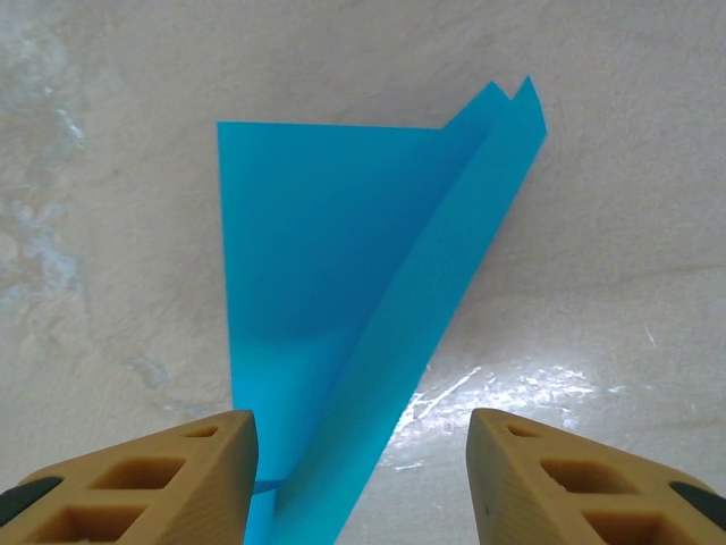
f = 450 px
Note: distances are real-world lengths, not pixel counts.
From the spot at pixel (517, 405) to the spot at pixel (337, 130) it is 93 mm.
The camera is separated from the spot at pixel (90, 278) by 140 mm.
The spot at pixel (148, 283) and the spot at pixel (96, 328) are 25 mm apart.
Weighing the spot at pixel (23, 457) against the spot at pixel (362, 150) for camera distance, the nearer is the spot at pixel (362, 150).
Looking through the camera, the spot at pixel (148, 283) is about 137 mm away.
